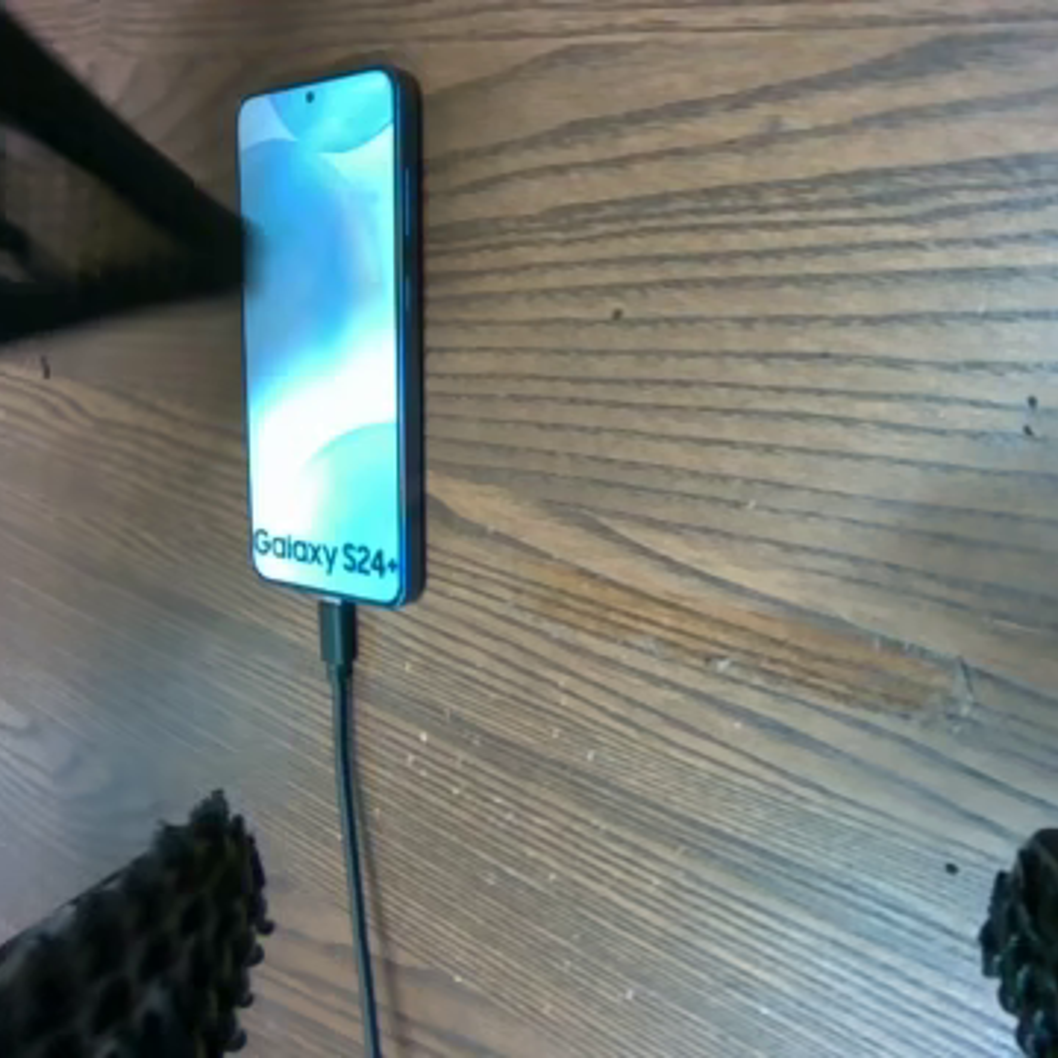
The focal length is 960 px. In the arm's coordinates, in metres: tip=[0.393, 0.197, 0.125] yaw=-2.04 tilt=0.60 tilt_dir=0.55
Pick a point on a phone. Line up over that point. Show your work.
Phone: pixel (327, 130)
Going straight down, the gripper lands at: (963, 616)
Error right in the picture ≈ -0.188 m
Error up in the picture ≈ 0.127 m
Picture right, in the arm's axes = (cos(yaw), sin(yaw)) = (cos(-2.04), sin(-2.04)) = (-0.452, -0.892)
Picture up, in the arm's axes = (-sin(yaw), cos(yaw)) = (0.892, -0.452)
Move = error right × picture right + error up × picture up = -0.188 × (-0.452, -0.892) + 0.127 × (0.892, -0.452) = (0.198, 0.110) m
Goal = tip + move = (0.393, 0.197) + (0.198, 0.110) = (0.591, 0.307) m
Distance to move = √(0.198² + 0.110²) = 0.227 m
Lined up before moving (within 0.02 m)? 0.227 ≥ 0.02, so no
